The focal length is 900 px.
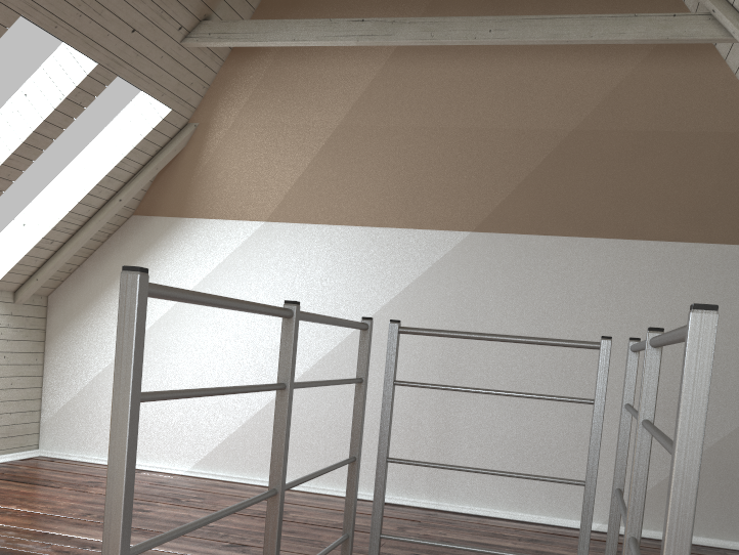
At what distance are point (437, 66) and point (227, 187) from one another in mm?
1182

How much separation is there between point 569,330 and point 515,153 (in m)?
0.82

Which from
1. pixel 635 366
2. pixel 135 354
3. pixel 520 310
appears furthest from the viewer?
pixel 520 310

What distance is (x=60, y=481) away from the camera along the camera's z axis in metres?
3.93

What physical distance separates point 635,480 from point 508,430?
7.37ft

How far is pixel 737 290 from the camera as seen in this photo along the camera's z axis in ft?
13.0

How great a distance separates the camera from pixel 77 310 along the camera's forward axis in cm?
467

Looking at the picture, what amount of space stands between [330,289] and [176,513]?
138 cm

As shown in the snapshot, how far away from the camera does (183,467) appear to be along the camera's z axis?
4.46 meters

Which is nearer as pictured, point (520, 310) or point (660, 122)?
point (660, 122)

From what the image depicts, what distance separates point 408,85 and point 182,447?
2057mm

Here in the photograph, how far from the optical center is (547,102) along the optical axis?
152 inches

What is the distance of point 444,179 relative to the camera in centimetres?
414

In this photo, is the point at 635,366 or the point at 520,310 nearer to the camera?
the point at 635,366

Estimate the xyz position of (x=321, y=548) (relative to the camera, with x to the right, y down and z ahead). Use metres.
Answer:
(-0.17, 0.96, 3.11)

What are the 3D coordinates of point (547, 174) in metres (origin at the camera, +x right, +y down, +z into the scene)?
(0.76, -0.43, 4.02)

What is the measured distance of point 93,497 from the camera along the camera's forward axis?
3.66 metres

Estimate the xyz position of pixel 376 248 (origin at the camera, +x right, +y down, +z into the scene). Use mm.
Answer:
(30, -133, 4334)

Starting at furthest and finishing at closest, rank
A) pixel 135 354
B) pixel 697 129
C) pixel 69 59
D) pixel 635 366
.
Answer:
pixel 697 129
pixel 69 59
pixel 635 366
pixel 135 354

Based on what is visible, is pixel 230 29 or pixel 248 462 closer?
pixel 230 29

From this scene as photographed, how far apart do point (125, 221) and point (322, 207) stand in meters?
1.07

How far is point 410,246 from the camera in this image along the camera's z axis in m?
4.30

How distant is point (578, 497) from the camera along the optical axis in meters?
4.02
